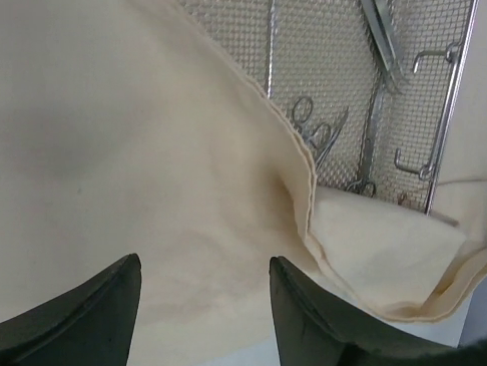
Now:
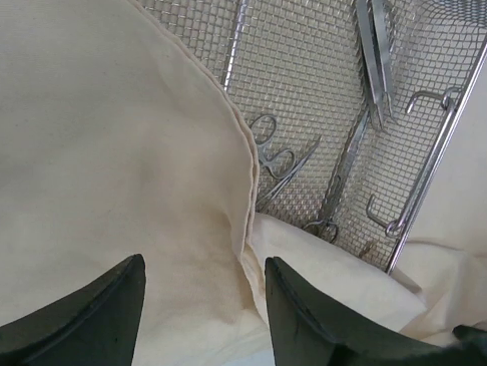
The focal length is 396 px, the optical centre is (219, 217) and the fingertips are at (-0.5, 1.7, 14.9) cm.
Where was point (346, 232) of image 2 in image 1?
[382, 186]
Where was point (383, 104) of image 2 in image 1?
[394, 70]
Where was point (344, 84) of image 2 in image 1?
[360, 59]
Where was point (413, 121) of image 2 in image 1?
[423, 79]
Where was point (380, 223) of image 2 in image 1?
[412, 171]
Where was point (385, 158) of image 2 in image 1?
[404, 116]
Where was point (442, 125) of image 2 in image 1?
[450, 77]
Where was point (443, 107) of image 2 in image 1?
[448, 61]
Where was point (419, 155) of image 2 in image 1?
[434, 106]
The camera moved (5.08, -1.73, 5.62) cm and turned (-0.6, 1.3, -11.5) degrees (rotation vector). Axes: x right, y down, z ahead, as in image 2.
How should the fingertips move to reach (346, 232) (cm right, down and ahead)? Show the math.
In image 1: (382, 186)
Lens distortion: small
Without the rotation = (382, 186) rotated by (0.6, -1.3, 11.5) degrees = (375, 214)
Shift in x = 375 - 346 = 29 px
Pixels from centre = 375 - 219 = 156 px
Depth = (focal length × move right - pixels from centre × move ahead) / shift = (396 × 5.08 - 156 × 5.62) / 29 = (2011.68 - 876.72) / 29 = 1134.96 / 29 = 39.1 cm
Right of the camera = (x - centre x) × depth / focal length = (346 - 219) × 39.1 / 396 = 12.5 cm
Down from the camera = (y - centre y) × depth / focal length = (232 - 217) × 39.1 / 396 = 1.5 cm
From the fingertips = (right, down, depth) - fingertips = (12.5, 1.5, 39.1) - (-0.5, 1.7, 14.9) = (13.0, -0.2, 24.2) cm
Would closing now pinch that exact spot? no
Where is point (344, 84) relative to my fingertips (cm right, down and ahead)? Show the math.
In image 1: (360, 59)
Lens distortion: small
Without the rotation = (360, 59) rotated by (0.6, -1.3, 11.5) degrees = (379, 86)
Shift in x = 379 - 344 = 35 px
Pixels from centre = 379 - 219 = 160 px
Depth = (focal length × move right - pixels from centre × move ahead) / shift = (396 × 5.08 - 160 × 5.62) / 35 = (2011.68 - 899.2) / 35 = 1112.48 / 35 = 31.8 cm
Right of the camera = (x - centre x) × depth / focal length = (344 - 219) × 31.8 / 396 = 10.0 cm
Down from the camera = (y - centre y) × depth / focal length = (84 - 217) × 31.8 / 396 = -10.7 cm
From the fingertips = (right, down, depth) - fingertips = (10.0, -10.7, 31.8) - (-0.5, 1.7, 14.9) = (10.5, -12.4, 16.9) cm
Would closing now pinch that exact spot? no
